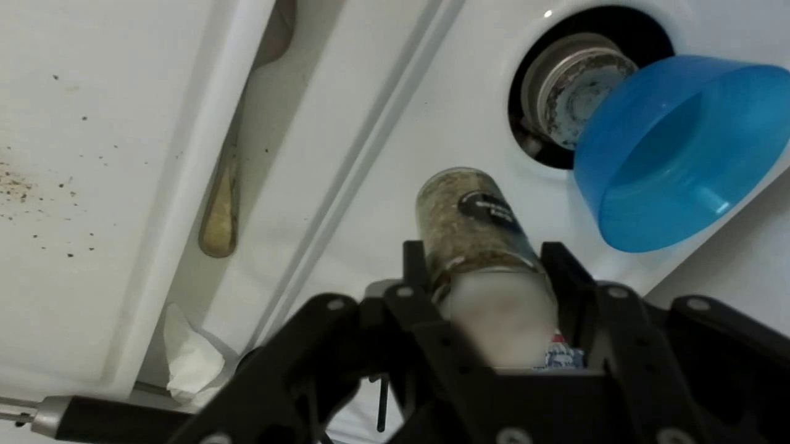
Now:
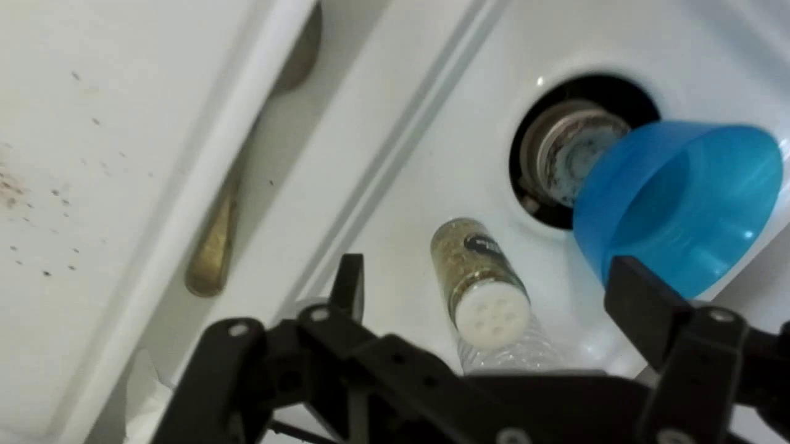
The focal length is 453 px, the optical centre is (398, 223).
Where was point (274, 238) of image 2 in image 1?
[277, 201]
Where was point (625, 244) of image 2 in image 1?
[625, 183]
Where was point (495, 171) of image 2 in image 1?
[493, 116]
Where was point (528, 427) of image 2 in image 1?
on the gripper
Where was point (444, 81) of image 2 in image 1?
[435, 30]
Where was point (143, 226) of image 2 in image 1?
[149, 209]
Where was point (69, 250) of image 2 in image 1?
[86, 235]
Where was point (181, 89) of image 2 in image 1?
[159, 79]
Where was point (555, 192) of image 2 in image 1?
[555, 137]
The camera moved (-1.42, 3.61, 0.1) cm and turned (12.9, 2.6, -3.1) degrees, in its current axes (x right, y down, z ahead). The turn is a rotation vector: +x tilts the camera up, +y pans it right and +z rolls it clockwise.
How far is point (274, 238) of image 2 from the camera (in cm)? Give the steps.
In image 1: (277, 201)
Lens distortion: small
Corrected for the turn = (277, 201) rotated by (-12.9, -2.6, 3.1) degrees = (251, 297)
Parallax in y = 297 - 238 = 59 px
Pixels from centre = 297 - 223 = 74 px
Depth = (focal length · move down - pixels from centre · move ahead) / parallax = (453 · 3.61 - 74 · 0.1) / 59 = (1635.33 - 7.4) / 59 = 1627.93 / 59 = 27.6 cm
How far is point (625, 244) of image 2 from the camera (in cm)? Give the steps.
In image 1: (625, 183)
Lens distortion: small
Corrected for the turn = (625, 183) rotated by (-12.9, -2.6, 3.1) degrees = (601, 297)
Parallax in y = 297 - 244 = 53 px
Pixels from centre = 297 - 223 = 74 px
Depth = (focal length · move down - pixels from centre · move ahead) / parallax = (453 · 3.61 - 74 · 0.1) / 53 = (1635.33 - 7.4) / 53 = 1627.93 / 53 = 30.7 cm
